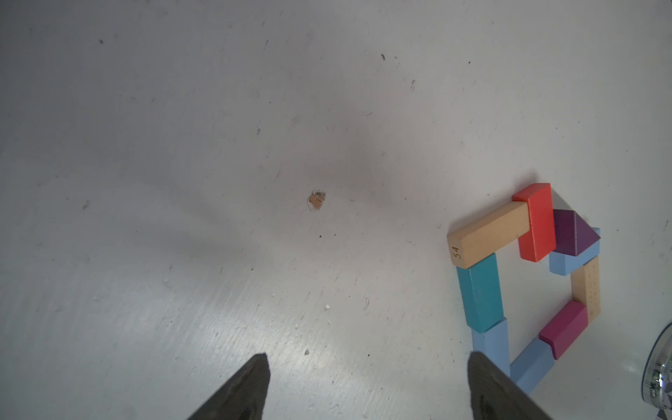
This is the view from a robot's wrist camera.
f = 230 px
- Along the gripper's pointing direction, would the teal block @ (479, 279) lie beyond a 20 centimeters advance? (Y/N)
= N
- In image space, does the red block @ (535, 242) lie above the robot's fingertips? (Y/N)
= Y
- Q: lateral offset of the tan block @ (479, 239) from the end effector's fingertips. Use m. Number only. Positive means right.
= 0.102
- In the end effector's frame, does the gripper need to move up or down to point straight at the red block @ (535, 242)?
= down
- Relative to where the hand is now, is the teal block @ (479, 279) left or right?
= right
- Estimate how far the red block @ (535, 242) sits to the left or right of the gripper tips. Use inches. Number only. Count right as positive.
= 6.6
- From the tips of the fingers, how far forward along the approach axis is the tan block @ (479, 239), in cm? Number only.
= 9.7
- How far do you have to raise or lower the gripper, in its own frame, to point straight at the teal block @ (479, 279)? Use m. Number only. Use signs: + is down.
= 0.039
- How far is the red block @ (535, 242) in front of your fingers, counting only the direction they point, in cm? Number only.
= 11.9
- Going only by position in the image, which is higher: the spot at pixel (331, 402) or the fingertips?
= the fingertips
